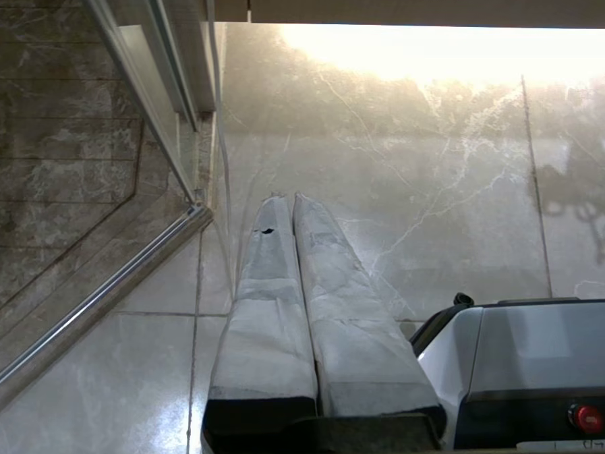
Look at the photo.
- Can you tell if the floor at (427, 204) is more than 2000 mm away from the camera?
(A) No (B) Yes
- (A)
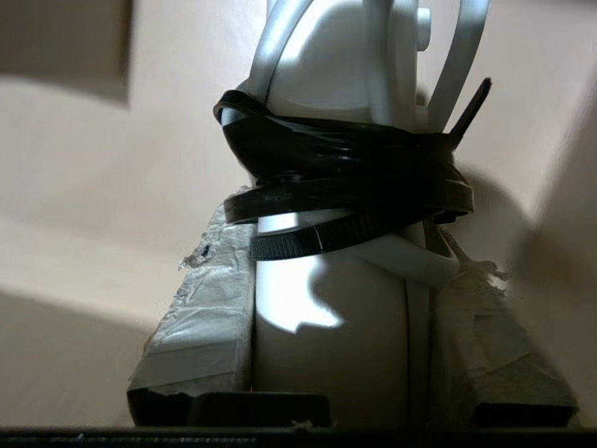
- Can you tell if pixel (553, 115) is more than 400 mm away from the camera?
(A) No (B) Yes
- (A)
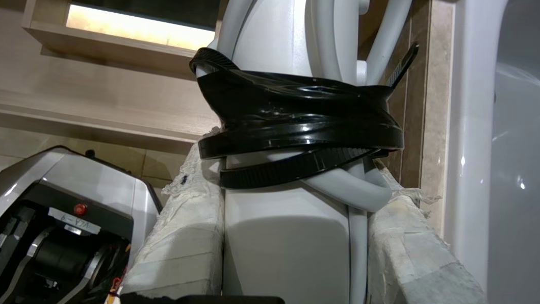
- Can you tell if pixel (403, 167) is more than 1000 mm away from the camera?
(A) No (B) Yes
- (A)
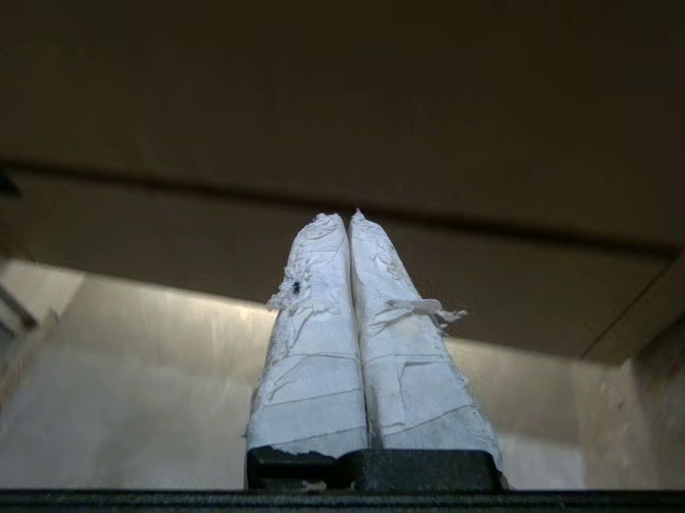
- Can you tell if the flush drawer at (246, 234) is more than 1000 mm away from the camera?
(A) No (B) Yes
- (A)
